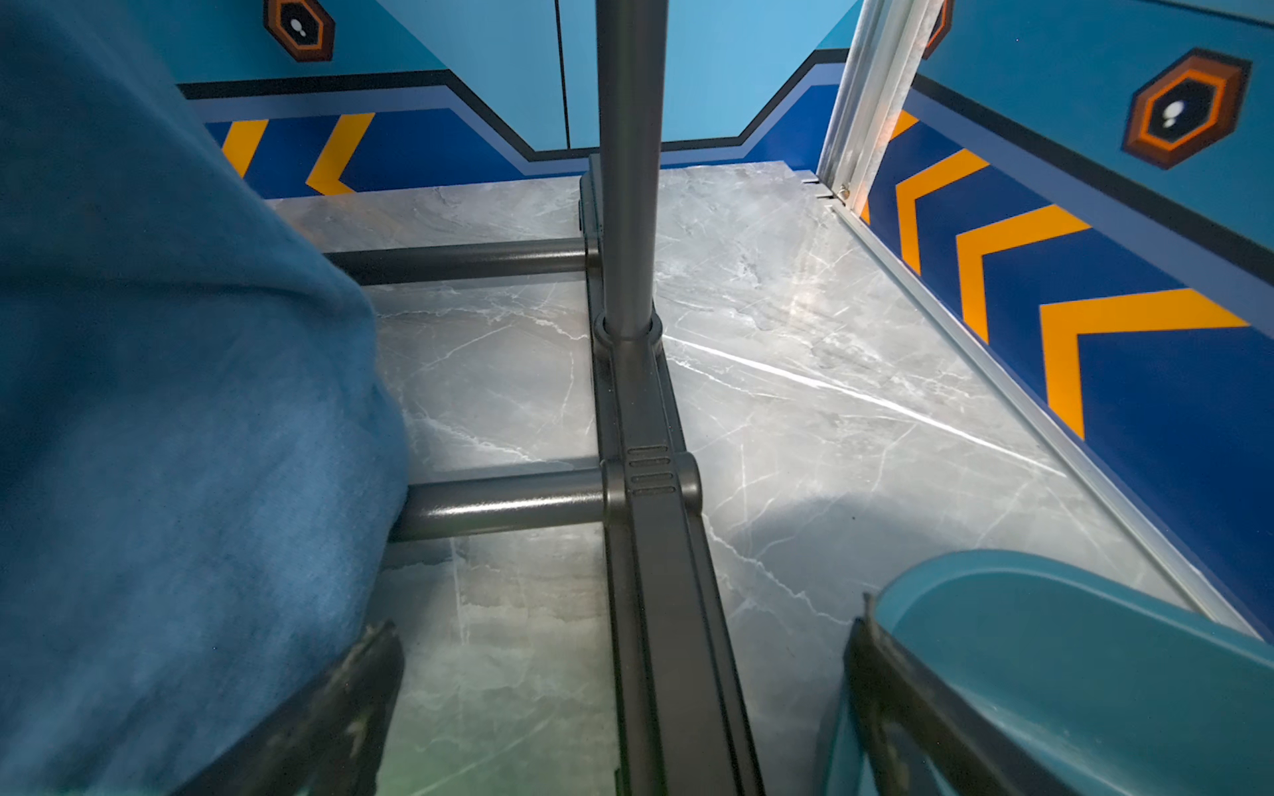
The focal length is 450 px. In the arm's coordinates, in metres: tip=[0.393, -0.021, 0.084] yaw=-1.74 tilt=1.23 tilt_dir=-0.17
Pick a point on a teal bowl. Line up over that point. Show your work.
Teal bowl: pixel (1068, 654)
Where the gripper would land: (627, 695)
Error right in the picture ≈ 0.118 m
Error up in the picture ≈ 0.005 m
Picture right, in the arm's axes = (cos(yaw), sin(yaw)) = (cos(-1.74), sin(-1.74)) = (-0.168, -0.986)
Picture up, in the arm's axes = (-sin(yaw), cos(yaw)) = (0.986, -0.168)
Move = error right × picture right + error up × picture up = 0.118 × (-0.168, -0.986) + 0.005 × (0.986, -0.168) = (-0.015, -0.117) m
New position = tip + move = (0.393, -0.021) + (-0.015, -0.117) = (0.378, -0.138) m
Length of the move = √((-0.015)² + (-0.117)²) = 0.118 m
Already lined up (within 0.02 m)? 0.118 ≥ 0.02, so no
